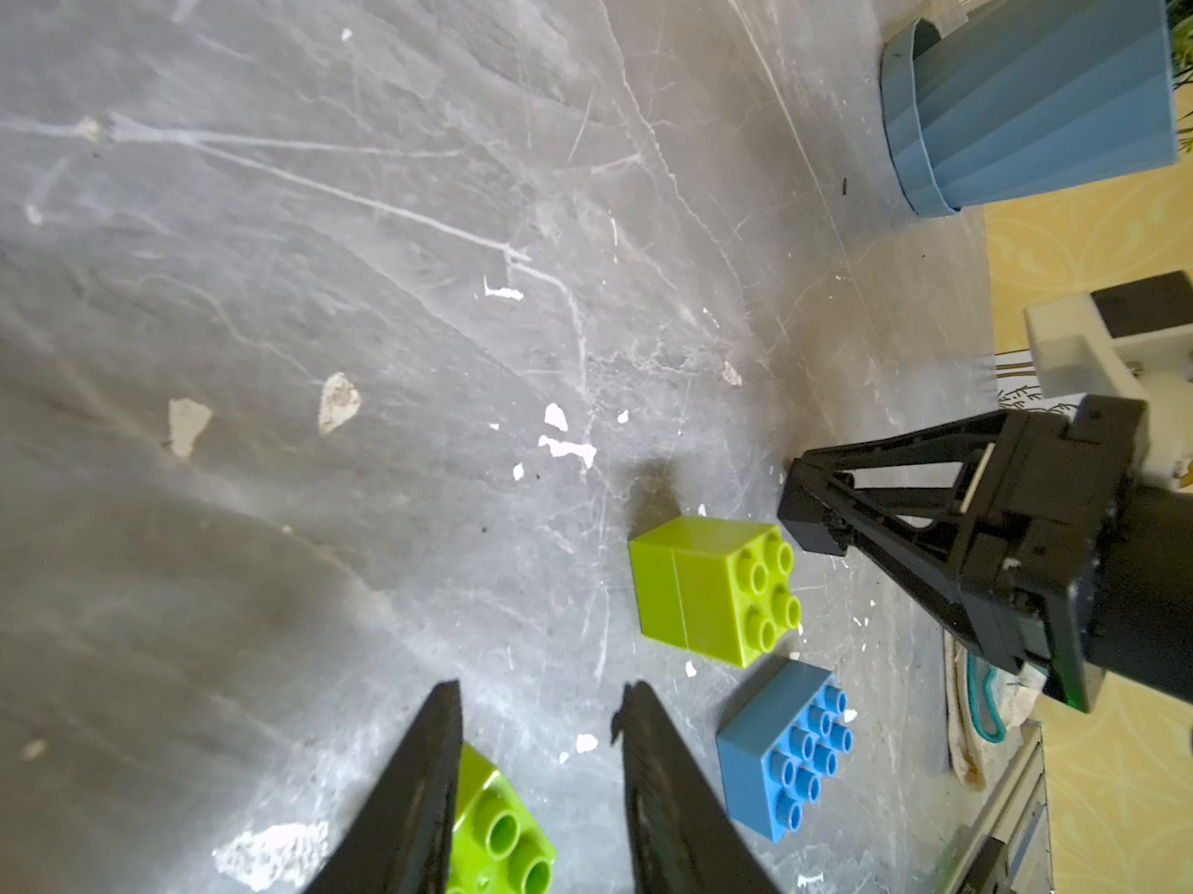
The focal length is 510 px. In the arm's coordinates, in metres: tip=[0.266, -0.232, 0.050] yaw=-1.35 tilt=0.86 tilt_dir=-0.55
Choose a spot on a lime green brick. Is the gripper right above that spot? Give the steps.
Lime green brick: pixel (501, 830)
Spot straight below the gripper: (425, 651)
Error right in the picture ≈ 0.011 m
Error up in the picture ≈ -0.034 m
Picture right, in the arm's axes = (cos(yaw), sin(yaw)) = (cos(-1.35), sin(-1.35)) = (0.219, -0.976)
Picture up, in the arm's axes = (-sin(yaw), cos(yaw)) = (0.976, 0.219)
Move = error right × picture right + error up × picture up = 0.011 × (0.219, -0.976) + (-0.034) × (0.976, 0.219) = (-0.031, -0.018) m
New position = tip + move = (0.266, -0.232) + (-0.031, -0.018) = (0.235, -0.250) m
Distance to move = √((-0.031)² + (-0.018)²) = 0.036 m
Lined up (within 0.02 m)? 0.036 ≥ 0.02, so no
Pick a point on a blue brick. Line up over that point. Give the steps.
Blue brick: pixel (781, 758)
Spot straight below the gripper: (425, 651)
Error right in the picture ≈ 0.135 m
Error up in the picture ≈ -0.056 m
Picture right, in the arm's axes = (cos(yaw), sin(yaw)) = (cos(-1.35), sin(-1.35)) = (0.219, -0.976)
Picture up, in the arm's axes = (-sin(yaw), cos(yaw)) = (0.976, 0.219)
Move = error right × picture right + error up × picture up = 0.135 × (0.219, -0.976) + (-0.056) × (0.976, 0.219) = (-0.025, -0.144) m
New position = tip + move = (0.266, -0.232) + (-0.025, -0.144) = (0.241, -0.376) m
Distance to move = √((-0.025)² + (-0.144)²) = 0.146 m
Lined up already (within 0.02 m)? 0.146 ≥ 0.02, so no
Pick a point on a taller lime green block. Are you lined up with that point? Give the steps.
Taller lime green block: pixel (712, 589)
Spot straight below the gripper: (425, 651)
Error right in the picture ≈ 0.076 m
Error up in the picture ≈ 0.010 m
Picture right, in the arm's axes = (cos(yaw), sin(yaw)) = (cos(-1.35), sin(-1.35)) = (0.219, -0.976)
Picture up, in the arm's axes = (-sin(yaw), cos(yaw)) = (0.976, 0.219)
Move = error right × picture right + error up × picture up = 0.076 × (0.219, -0.976) + 0.010 × (0.976, 0.219) = (0.026, -0.072) m
New position = tip + move = (0.266, -0.232) + (0.026, -0.072) = (0.292, -0.304) m
Distance to move = √(0.026² + (-0.072)²) = 0.077 m
Lined up (within 0.02 m)? 0.077 ≥ 0.02, so no
